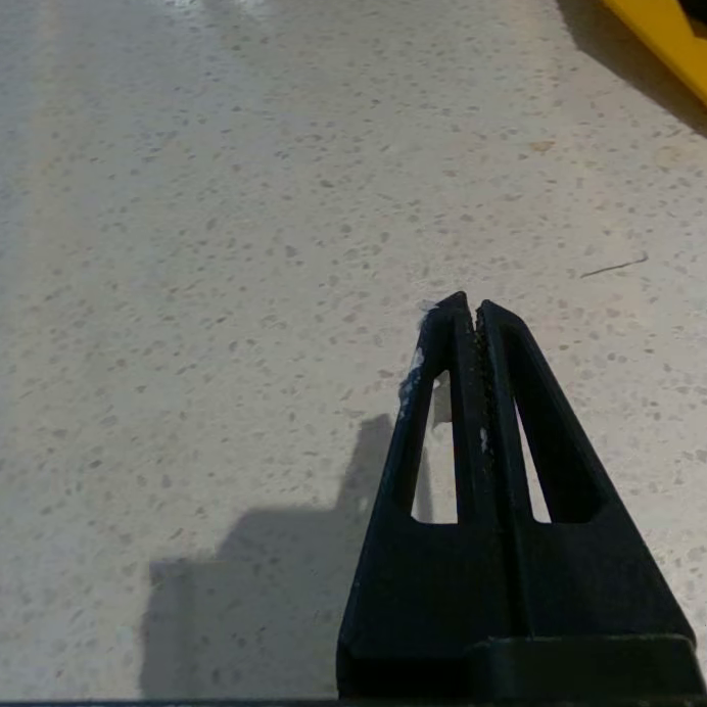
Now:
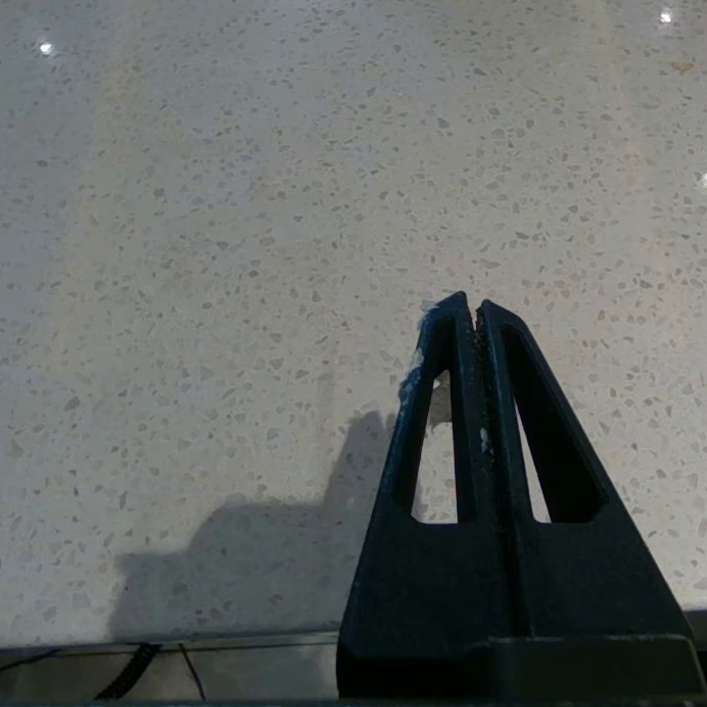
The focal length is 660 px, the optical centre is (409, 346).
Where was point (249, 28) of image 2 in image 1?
[74, 164]
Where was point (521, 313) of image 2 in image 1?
hidden
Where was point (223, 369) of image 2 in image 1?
[67, 584]
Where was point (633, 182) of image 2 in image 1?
[502, 290]
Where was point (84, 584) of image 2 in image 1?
out of view
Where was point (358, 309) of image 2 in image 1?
[213, 488]
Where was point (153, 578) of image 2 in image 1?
out of view
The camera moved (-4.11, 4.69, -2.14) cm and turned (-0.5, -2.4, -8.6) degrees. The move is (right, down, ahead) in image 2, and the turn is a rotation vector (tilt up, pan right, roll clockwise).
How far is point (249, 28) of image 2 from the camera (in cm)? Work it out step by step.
In image 1: (74, 164)
Lens distortion: small
Without the rotation = (74, 164) rotated by (0.5, 2.4, 8.6) degrees = (138, 116)
Disparity in x = 138 − 249 = -111 px
Pixels from centre = 138 − 409 = -271 px
Depth = (focal length × move right − pixels from centre × move ahead) / disparity = (660 × (-4.11) − (-271) × (-2.14)) / (-111) = (-2712.6 − 579.94) / (-111) = -3292.54 / (-111) = 29.7 cm
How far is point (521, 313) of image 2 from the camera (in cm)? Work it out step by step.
In image 1: hidden, so can't triangulate
Depth ≈ 23.0 cm
